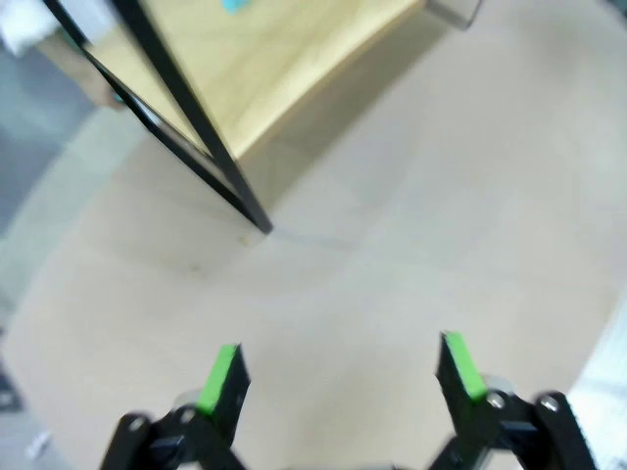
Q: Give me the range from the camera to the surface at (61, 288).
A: About 35.4 centimetres.
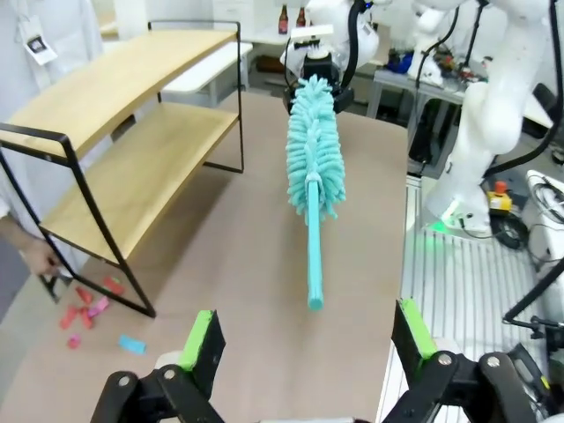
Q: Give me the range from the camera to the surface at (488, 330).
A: About 64.8 centimetres.
